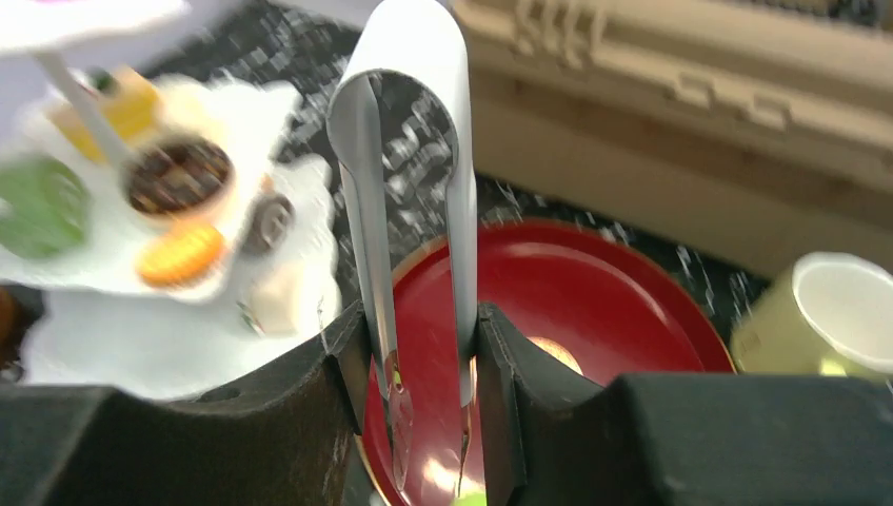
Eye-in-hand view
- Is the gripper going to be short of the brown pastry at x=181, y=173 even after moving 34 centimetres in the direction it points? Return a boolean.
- false
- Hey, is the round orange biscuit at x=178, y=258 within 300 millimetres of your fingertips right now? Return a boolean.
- true
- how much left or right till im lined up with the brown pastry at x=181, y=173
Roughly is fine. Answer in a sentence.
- The TCP must translate sideways to align with the brown pastry at x=181, y=173, by 16 centimetres to the left.
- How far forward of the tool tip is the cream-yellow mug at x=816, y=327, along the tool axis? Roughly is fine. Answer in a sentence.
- The cream-yellow mug at x=816, y=327 lies ahead of the gripper tips, along the gripper axis, by 6 centimetres.
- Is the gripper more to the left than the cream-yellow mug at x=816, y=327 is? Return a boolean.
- true
